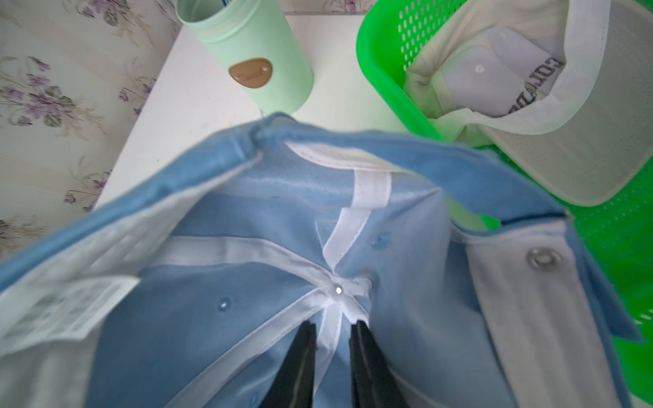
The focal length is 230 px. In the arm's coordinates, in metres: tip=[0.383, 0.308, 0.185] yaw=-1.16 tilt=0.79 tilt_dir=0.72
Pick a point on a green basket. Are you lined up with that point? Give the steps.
Green basket: pixel (400, 26)
Going straight down, the gripper lands at: (377, 294)
Gap right in the picture ≈ 0.048 m
Gap up in the picture ≈ 0.273 m
Picture right, in the arm's axes = (cos(yaw), sin(yaw)) = (cos(-1.16), sin(-1.16)) = (0.399, -0.917)
Picture up, in the arm's axes = (-sin(yaw), cos(yaw)) = (0.917, 0.399)
Move = gap right · picture right + gap up · picture up = 0.048 · (0.399, -0.917) + 0.273 · (0.917, 0.399) = (0.269, 0.065) m
New position = tip + move = (0.383, 0.308) + (0.269, 0.065) = (0.652, 0.373) m
Distance to move = √(0.269² + 0.065²) = 0.277 m
Lined up (within 0.02 m)? 0.277 ≥ 0.02, so no
